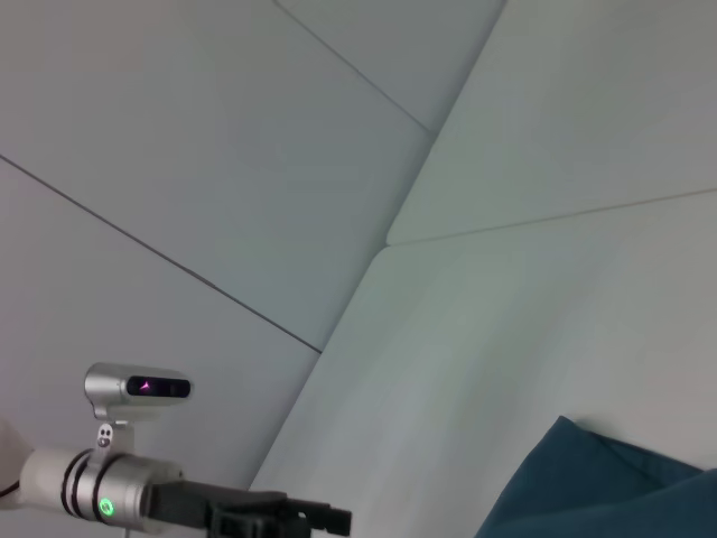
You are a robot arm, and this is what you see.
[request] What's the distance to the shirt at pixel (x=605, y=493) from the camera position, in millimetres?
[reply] 451 mm
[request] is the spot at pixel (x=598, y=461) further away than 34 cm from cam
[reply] yep
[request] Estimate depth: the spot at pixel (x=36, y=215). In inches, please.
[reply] 32.4 in
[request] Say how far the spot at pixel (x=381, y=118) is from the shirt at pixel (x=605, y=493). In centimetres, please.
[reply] 69.9 cm
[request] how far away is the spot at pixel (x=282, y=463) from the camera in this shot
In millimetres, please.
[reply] 890 mm
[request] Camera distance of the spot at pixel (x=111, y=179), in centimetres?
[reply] 86.0 cm
